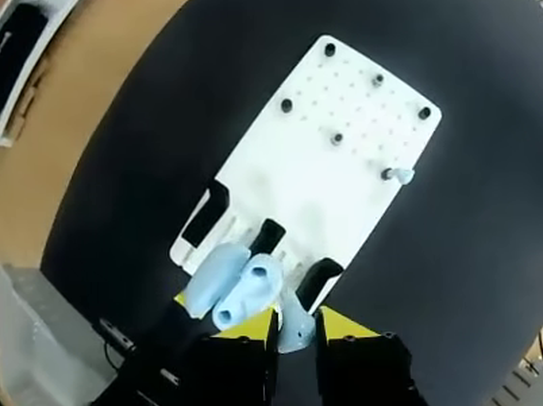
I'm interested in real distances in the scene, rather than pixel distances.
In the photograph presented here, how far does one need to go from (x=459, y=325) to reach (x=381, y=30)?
360 mm

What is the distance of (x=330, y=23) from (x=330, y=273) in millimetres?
274

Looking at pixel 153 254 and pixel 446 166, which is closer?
pixel 446 166

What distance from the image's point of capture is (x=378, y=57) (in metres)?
0.272

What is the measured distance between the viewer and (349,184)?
0.270 m

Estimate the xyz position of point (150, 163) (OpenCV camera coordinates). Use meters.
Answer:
(-0.138, -0.044, 0.302)

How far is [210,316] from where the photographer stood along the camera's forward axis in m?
0.290

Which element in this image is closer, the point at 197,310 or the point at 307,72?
the point at 197,310

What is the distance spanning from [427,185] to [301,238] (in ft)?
0.464

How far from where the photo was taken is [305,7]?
284mm

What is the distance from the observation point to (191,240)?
0.873ft

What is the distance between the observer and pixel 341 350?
0.264 feet

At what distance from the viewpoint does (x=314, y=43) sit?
0.282 meters

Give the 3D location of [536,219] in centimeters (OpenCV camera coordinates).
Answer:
(32.9, 1.9, 24.3)

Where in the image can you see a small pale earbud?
(292,329)

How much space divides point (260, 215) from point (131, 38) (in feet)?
1.142

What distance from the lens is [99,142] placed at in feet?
1.033
